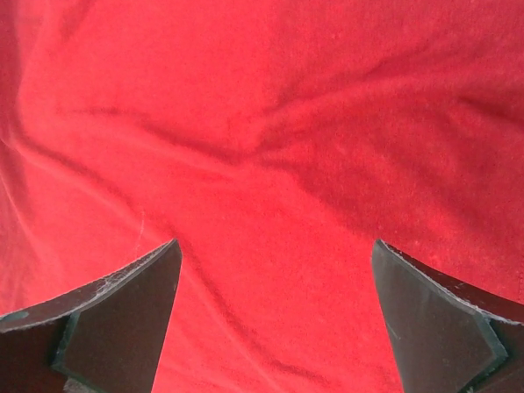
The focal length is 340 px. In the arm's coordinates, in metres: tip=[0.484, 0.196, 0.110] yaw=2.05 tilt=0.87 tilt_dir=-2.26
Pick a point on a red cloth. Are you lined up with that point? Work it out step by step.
Red cloth: at (274, 130)
Where the gripper would land if lowered straight down: (332, 224)
Error right in the picture ≈ -0.042 m
Error up in the picture ≈ 0.065 m
Picture right, in the arm's axes = (cos(yaw), sin(yaw)) = (cos(2.05), sin(2.05)) = (-0.461, 0.887)
Picture up, in the arm's axes = (-sin(yaw), cos(yaw)) = (-0.887, -0.461)
Move = error right × picture right + error up × picture up = -0.042 × (-0.461, 0.887) + 0.065 × (-0.887, -0.461) = (-0.038, -0.067) m
Target = tip + move = (0.484, 0.196) + (-0.038, -0.067) = (0.446, 0.129) m
Distance to move = √((-0.038)² + (-0.067)²) = 0.077 m
Lined up (within 0.02 m)? 0.077 ≥ 0.02, so no
